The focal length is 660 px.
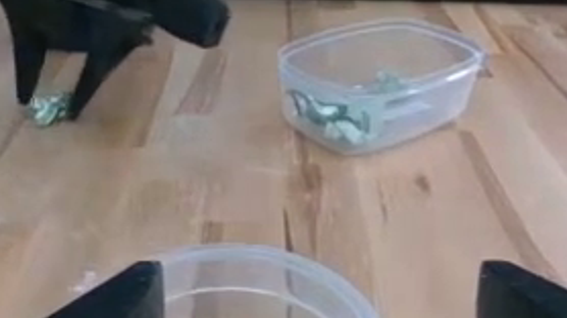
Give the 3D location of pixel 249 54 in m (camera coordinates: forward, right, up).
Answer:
(0.570, -0.029, 0.089)

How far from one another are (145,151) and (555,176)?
255 millimetres

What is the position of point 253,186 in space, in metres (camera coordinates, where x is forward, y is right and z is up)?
(0.388, -0.018, -0.016)

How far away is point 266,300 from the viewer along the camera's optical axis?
25.8 cm

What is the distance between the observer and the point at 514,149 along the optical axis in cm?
43.9

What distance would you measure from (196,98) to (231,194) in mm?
130

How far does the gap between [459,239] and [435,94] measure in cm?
11.3

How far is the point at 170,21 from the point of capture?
39.9 cm

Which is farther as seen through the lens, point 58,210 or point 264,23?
point 264,23

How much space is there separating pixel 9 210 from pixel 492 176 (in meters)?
0.283

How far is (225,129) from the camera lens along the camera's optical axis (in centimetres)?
45.2

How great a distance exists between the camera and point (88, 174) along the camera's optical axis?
396mm

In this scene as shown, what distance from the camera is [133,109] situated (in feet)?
1.549

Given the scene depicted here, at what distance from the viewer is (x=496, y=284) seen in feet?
0.337

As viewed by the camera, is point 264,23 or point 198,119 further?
point 264,23

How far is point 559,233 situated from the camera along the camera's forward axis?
0.360m

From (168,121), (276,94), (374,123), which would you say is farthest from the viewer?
(276,94)

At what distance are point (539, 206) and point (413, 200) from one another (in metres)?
0.072

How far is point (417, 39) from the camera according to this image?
0.508 meters

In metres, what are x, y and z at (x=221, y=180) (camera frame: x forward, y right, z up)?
(0.394, -0.037, -0.013)

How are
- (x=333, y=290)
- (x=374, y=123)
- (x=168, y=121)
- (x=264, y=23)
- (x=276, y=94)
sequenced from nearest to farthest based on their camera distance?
(x=333, y=290) → (x=374, y=123) → (x=168, y=121) → (x=276, y=94) → (x=264, y=23)

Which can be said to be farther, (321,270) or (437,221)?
(437,221)

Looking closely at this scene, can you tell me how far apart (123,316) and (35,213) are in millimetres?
299
